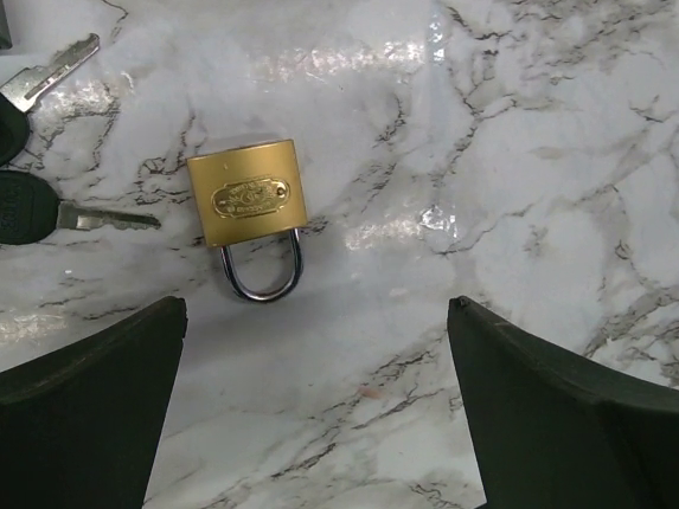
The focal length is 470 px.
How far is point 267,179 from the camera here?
15.7 cm

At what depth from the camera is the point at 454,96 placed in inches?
7.43

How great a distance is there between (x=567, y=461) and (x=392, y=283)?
126 mm

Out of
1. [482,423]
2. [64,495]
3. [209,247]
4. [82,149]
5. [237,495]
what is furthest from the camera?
[237,495]

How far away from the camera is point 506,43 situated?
192 millimetres

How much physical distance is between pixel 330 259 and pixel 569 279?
13.2 centimetres

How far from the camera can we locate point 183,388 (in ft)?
0.574

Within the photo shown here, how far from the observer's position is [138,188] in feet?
0.503

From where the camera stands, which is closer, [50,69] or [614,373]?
[614,373]

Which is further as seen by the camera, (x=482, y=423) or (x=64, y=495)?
(x=482, y=423)

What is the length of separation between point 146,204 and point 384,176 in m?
0.090

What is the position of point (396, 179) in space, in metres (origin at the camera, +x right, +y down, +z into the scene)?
(0.023, -0.030, 0.188)

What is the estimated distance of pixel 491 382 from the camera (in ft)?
0.360

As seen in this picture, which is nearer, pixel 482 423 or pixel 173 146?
pixel 482 423

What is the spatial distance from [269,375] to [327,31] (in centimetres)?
13.3

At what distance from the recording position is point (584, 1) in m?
0.202

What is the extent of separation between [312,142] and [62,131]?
8.2 cm

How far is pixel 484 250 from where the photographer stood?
212 mm

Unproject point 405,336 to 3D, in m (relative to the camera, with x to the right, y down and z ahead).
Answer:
(0.029, 0.037, 0.207)

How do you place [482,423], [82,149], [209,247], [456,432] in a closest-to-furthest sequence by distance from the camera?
[482,423], [82,149], [209,247], [456,432]

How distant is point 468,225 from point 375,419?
97 millimetres

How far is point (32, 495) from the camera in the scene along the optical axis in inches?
2.95

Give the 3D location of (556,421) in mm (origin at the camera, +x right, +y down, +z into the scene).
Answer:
(36, 28, 78)
